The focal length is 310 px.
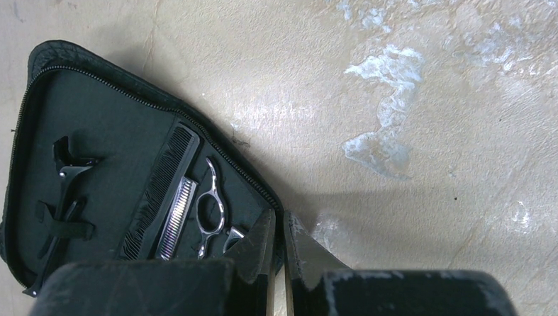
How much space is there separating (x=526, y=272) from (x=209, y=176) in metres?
0.16

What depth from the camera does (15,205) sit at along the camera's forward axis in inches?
9.16

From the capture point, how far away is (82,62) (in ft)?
0.61

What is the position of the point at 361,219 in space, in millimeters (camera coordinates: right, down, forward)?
(42, 31, 153)

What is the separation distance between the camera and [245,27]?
16.3 cm

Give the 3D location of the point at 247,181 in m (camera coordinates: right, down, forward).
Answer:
(-0.016, 0.012, 0.161)

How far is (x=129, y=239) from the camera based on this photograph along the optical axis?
0.22 metres

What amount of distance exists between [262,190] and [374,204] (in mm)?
56

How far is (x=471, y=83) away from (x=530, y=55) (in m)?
0.02

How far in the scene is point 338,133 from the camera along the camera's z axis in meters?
0.15

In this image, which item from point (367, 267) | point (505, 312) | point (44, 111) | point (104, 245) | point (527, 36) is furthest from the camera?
point (104, 245)

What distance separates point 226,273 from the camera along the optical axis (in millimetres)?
33

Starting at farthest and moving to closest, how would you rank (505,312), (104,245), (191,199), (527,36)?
(104,245) → (191,199) → (527,36) → (505,312)

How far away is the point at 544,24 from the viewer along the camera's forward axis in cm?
11.0

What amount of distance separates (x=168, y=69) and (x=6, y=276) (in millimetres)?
346

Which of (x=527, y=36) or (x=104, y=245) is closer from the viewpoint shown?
(x=527, y=36)

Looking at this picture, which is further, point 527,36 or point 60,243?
point 60,243

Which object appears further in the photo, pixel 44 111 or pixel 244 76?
pixel 44 111

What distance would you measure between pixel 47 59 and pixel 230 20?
0.12 m

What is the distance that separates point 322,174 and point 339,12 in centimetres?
7.7

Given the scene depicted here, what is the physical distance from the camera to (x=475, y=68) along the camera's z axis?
12.1cm

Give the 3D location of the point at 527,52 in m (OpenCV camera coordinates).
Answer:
(0.093, -0.040, 0.113)

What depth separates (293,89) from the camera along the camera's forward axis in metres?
0.16
